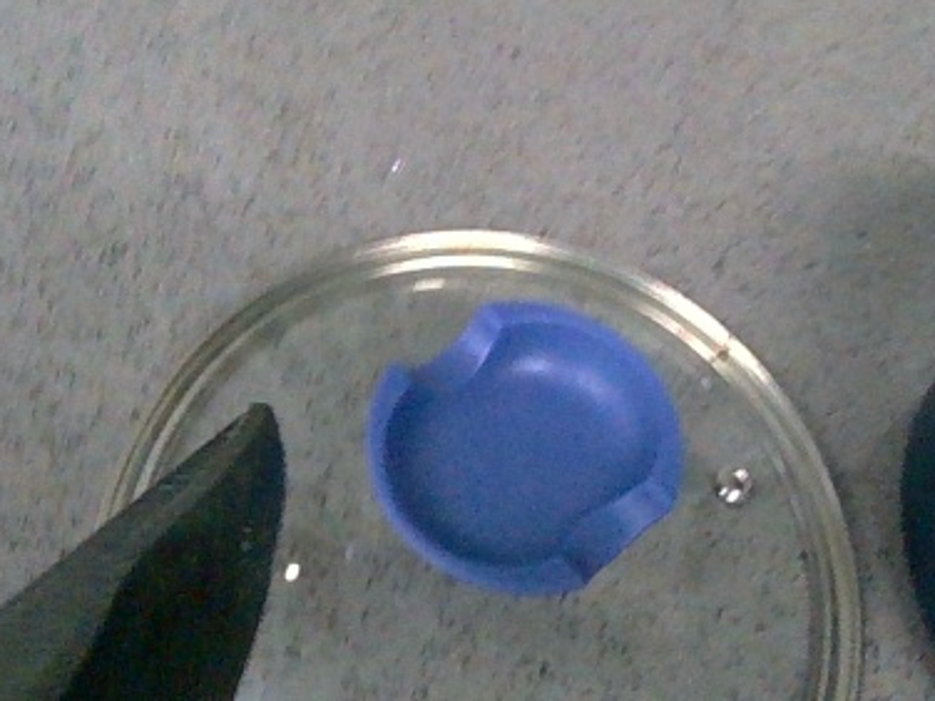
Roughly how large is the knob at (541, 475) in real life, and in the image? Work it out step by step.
True span ≈ 5.1 cm
Edge pixels: (456, 344), (600, 567)
Span in the image = √((600 − 456)² + (567 − 344)²) = 265 px
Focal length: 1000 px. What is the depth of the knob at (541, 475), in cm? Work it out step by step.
Depth = focal length × true span ÷ span in the image = 1000 × 5.1 ÷ 265 = 19.2 cm
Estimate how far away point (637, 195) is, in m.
0.31
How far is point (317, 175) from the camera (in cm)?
29.0
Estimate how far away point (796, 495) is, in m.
0.25
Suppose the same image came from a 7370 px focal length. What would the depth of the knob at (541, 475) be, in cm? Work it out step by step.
Depth = focal length × true span ÷ span in the image = 7370 × 5.1 ÷ 265 = 141.8 cm
